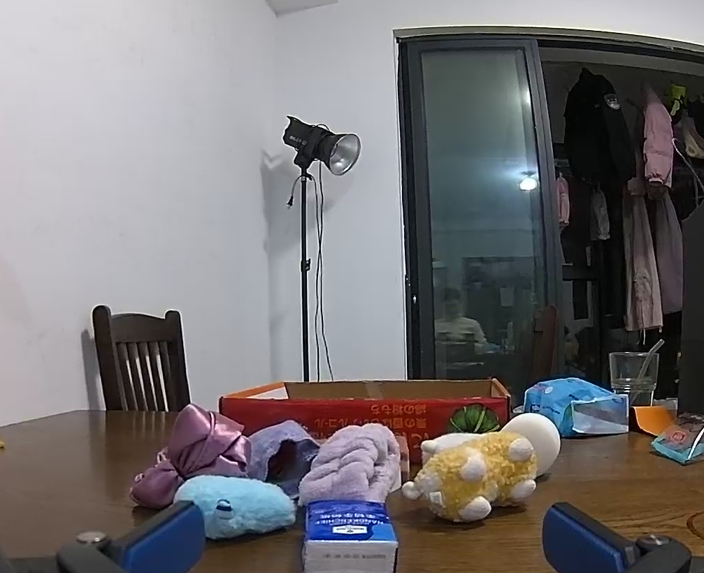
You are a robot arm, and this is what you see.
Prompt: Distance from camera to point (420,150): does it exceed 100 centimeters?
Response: Yes

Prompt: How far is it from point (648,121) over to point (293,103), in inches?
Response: 74.9

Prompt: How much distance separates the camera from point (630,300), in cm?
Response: 306.2

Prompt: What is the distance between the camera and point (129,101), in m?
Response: 1.293

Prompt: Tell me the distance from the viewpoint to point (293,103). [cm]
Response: 237.5

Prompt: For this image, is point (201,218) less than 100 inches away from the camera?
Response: Yes

